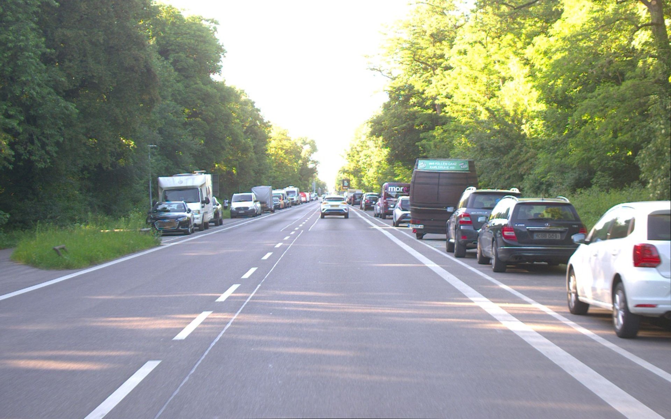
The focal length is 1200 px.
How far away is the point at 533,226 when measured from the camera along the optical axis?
873 inches

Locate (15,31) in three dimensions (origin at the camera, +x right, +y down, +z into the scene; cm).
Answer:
(-1126, -610, 4241)

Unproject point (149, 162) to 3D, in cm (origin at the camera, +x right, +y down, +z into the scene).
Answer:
(-1111, -256, 7226)

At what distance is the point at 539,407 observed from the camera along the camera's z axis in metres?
8.61

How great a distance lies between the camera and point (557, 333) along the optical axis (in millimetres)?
13126

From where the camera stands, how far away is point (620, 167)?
5115cm

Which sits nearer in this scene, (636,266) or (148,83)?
(636,266)

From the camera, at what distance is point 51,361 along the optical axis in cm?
1111

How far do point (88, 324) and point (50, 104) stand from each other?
106 feet

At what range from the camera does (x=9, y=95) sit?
4752cm

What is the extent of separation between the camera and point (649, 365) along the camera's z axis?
35.5ft

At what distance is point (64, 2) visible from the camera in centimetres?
4353

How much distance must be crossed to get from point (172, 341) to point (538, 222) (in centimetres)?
1146

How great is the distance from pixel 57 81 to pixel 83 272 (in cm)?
2319

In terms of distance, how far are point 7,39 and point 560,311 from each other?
30.4 meters

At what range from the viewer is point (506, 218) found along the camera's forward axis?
23821 mm

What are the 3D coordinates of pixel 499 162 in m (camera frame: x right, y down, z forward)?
(9.29, -2.41, 67.09)

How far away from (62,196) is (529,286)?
121ft

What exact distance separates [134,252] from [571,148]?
2713 centimetres

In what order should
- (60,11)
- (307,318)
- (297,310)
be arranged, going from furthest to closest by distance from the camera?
(60,11) > (297,310) > (307,318)

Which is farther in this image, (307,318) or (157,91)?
(157,91)

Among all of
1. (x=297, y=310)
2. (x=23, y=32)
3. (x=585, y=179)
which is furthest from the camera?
(x=585, y=179)

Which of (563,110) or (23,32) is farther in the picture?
(563,110)
